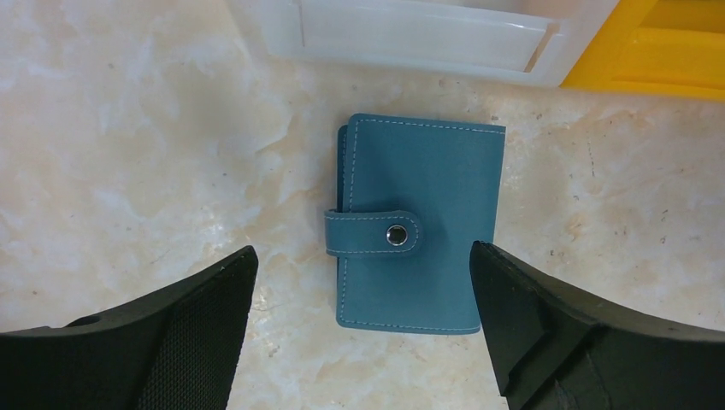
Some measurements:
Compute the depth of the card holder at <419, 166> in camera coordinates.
16.8 cm, roughly.
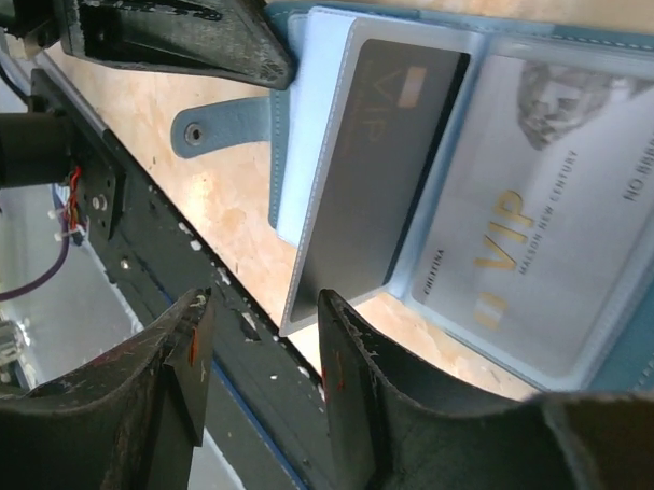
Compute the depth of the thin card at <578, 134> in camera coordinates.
13.1 cm, roughly.
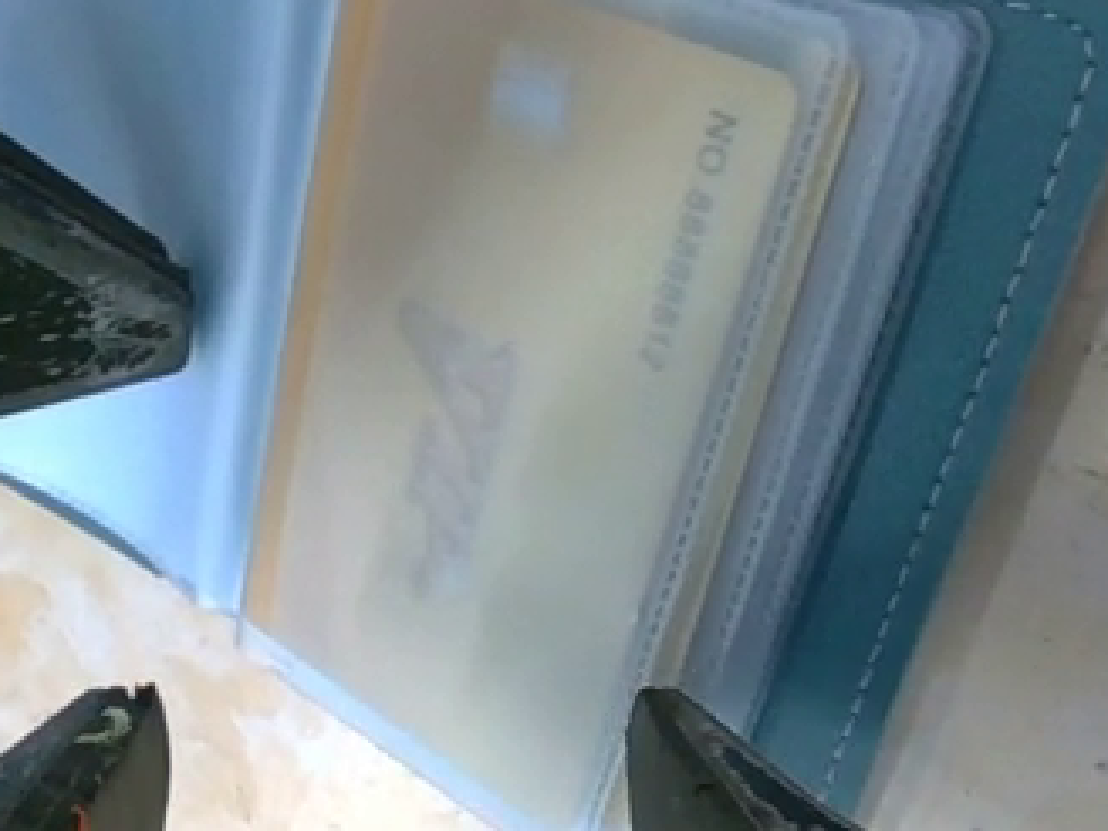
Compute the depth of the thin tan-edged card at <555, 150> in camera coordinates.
14.5 cm, roughly.
